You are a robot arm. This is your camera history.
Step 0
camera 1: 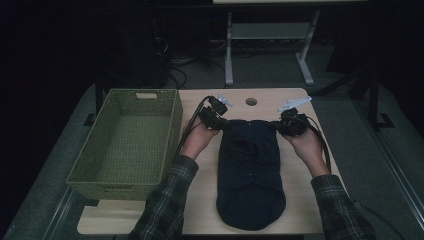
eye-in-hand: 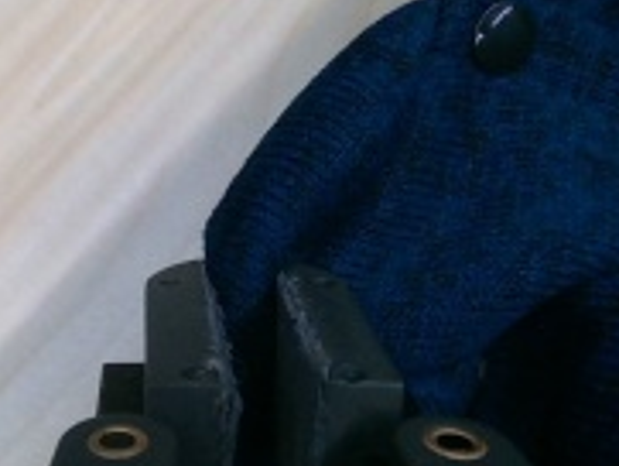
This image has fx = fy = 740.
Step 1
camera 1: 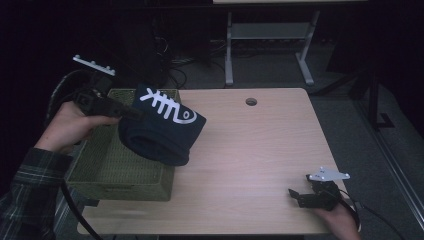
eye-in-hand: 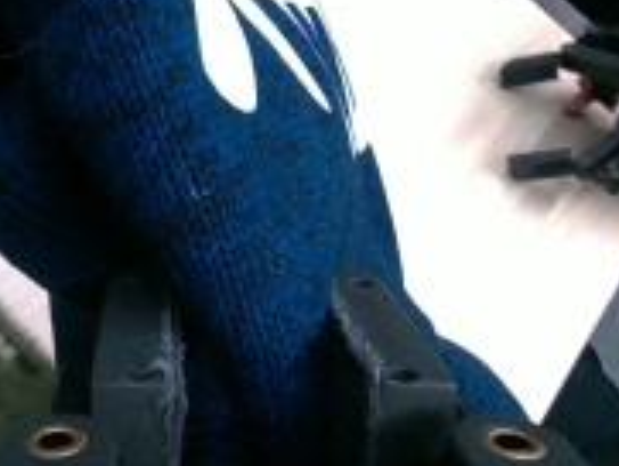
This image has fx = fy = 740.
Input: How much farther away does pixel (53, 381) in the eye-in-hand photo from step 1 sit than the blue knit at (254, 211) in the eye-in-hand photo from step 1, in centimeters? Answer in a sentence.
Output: Pixel (53, 381) in the eye-in-hand photo from step 1 is farther by 16.5 cm.
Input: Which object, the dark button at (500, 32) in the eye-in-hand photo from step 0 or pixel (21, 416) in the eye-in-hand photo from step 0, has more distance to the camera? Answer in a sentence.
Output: Pixel (21, 416) in the eye-in-hand photo from step 0 is the more distant one.
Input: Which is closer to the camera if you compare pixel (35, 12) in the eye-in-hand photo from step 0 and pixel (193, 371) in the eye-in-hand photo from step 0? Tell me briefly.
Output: Going with pixel (193, 371) in the eye-in-hand photo from step 0.
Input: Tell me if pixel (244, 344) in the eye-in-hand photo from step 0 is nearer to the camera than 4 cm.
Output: No
